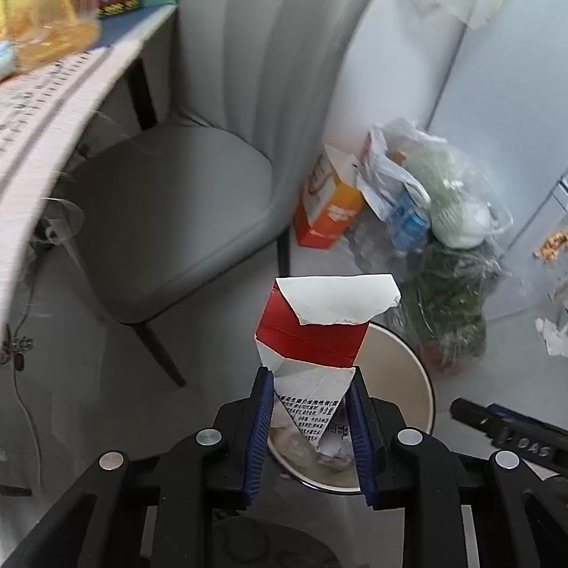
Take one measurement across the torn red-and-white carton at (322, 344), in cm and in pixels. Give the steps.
Real size ≈ 4.5 cm
Opposite edges: (263, 312), (354, 362)
Size in pixels = √((354 - 263)² + (362 - 312)²) = 104 px
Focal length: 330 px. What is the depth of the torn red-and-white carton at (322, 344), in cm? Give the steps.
Distance = focal length × real size / size in pixels = 330 × 4.5 / 104 = 14.3 cm
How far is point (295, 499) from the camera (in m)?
0.686
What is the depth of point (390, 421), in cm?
8.9
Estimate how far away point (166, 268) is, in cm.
44.3
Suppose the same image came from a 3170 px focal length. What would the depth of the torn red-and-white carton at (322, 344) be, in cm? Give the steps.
Distance = focal length × real size / size in pixels = 3170 × 4.5 / 104 = 137.2 cm
